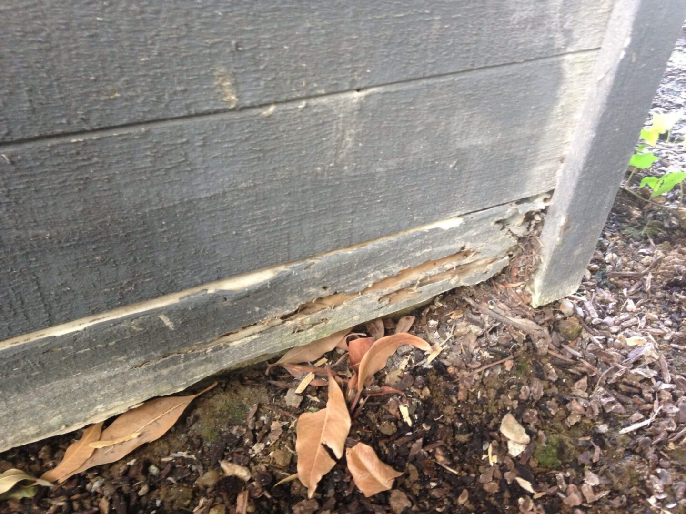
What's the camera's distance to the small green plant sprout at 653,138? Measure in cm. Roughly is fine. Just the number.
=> 77
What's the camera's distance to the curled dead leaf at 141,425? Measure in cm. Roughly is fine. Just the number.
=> 54
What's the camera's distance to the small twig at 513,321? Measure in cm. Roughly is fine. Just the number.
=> 62
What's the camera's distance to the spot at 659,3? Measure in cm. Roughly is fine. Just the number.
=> 47
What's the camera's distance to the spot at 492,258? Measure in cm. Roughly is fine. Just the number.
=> 62
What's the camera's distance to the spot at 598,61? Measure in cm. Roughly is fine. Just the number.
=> 50
